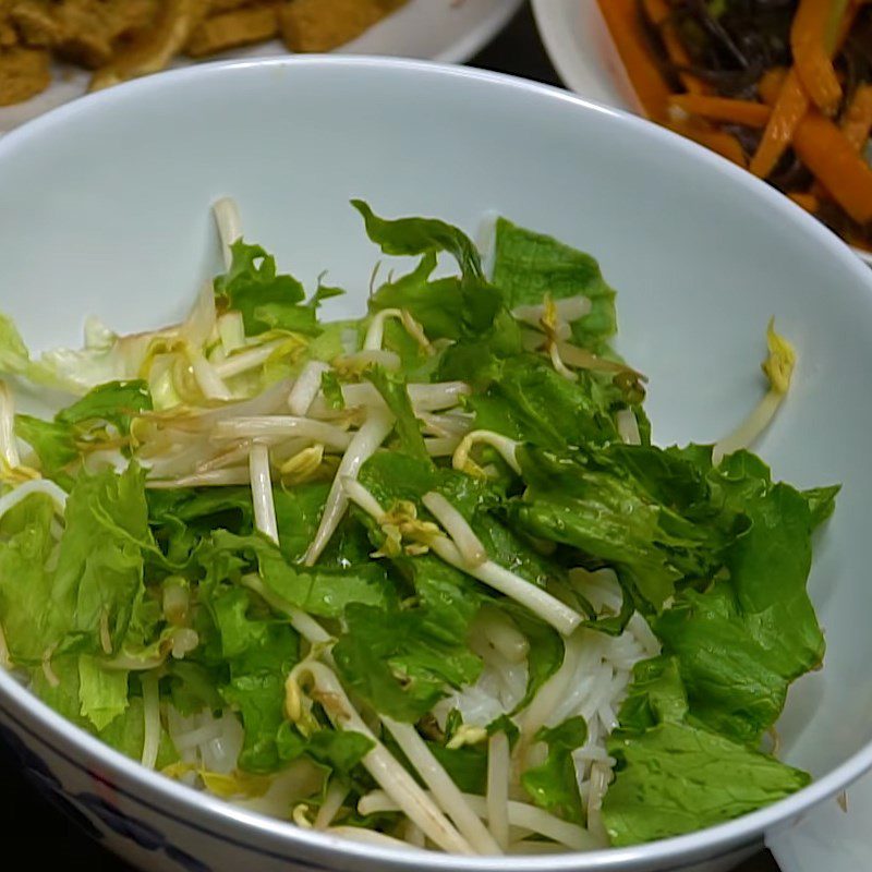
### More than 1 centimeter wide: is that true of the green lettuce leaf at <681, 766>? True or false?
true

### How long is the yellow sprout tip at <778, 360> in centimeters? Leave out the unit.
1.6

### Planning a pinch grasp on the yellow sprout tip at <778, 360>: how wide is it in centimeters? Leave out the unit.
0.7

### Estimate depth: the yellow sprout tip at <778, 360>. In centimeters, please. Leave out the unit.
40.4

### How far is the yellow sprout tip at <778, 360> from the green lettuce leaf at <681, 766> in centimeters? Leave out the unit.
10.8

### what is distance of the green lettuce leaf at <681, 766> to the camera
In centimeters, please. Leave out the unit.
33.0

